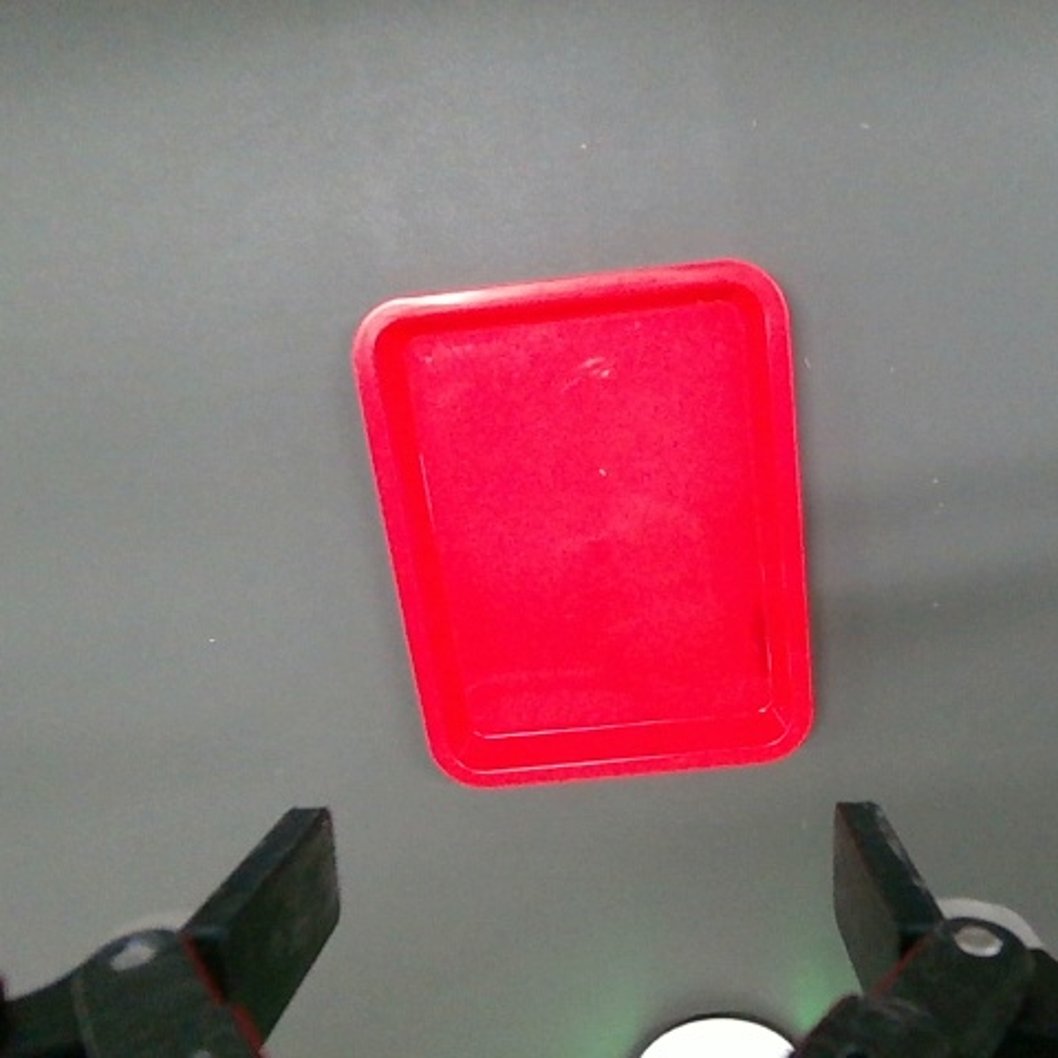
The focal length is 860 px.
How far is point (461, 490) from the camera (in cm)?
56.4
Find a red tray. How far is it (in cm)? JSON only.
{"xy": [583, 439], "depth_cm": 55.5}
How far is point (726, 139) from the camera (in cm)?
50.9
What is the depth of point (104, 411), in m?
0.554
